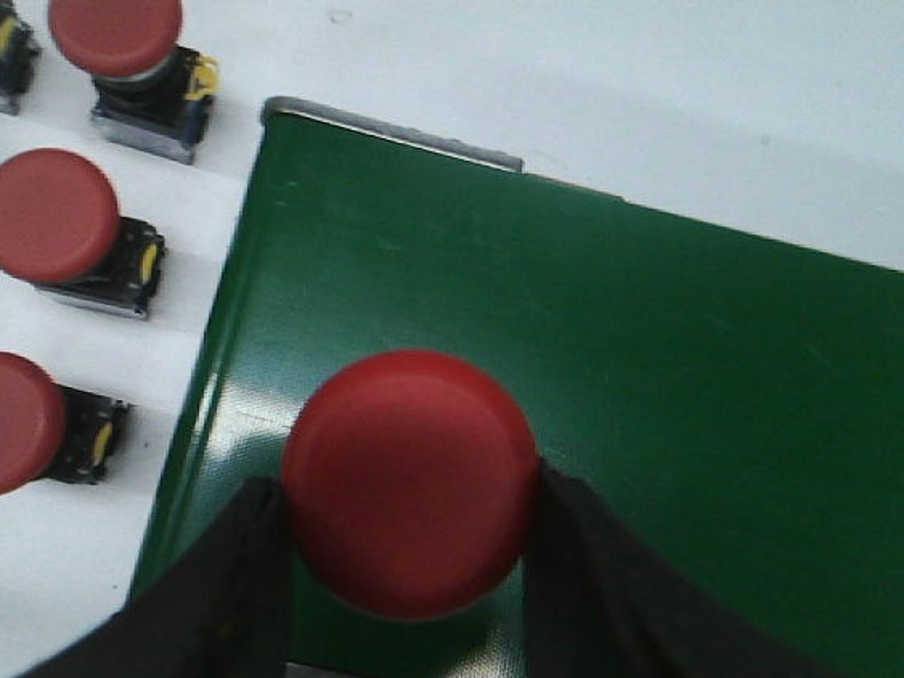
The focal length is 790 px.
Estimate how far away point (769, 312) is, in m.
0.24
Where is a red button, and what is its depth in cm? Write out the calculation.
Location: (410, 457)
Edge pixels: (387, 354), (440, 615)
Size in pixels = sqrt((440 - 387)^2 + (615 - 354)^2) = 266 px
True size ≈ 4.1 cm
Distance = focal length * true size / size in pixels = 790 * 4.1 / 266 = 12.2 cm
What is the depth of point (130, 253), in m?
0.25
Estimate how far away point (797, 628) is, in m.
0.23
